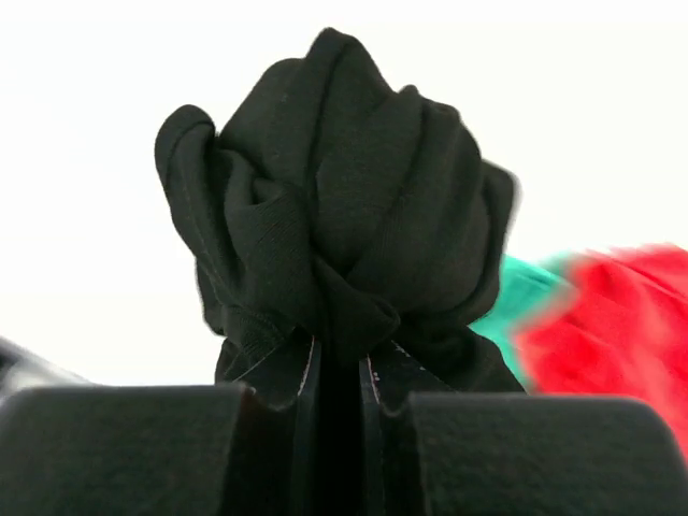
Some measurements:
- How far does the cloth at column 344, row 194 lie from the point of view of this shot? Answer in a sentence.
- The camera is 0.112 m from the cloth at column 344, row 194.
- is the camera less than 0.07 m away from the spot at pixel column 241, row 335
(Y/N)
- N.
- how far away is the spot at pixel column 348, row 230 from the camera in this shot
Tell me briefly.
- Estimated at 0.113 m.
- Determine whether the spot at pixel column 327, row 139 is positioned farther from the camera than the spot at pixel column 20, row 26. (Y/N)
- N.
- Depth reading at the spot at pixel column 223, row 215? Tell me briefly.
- 0.112 m or so.
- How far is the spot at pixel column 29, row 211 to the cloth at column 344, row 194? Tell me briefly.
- approx 0.521 m
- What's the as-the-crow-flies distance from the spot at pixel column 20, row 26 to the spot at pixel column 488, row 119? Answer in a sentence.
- My estimate is 0.614 m.
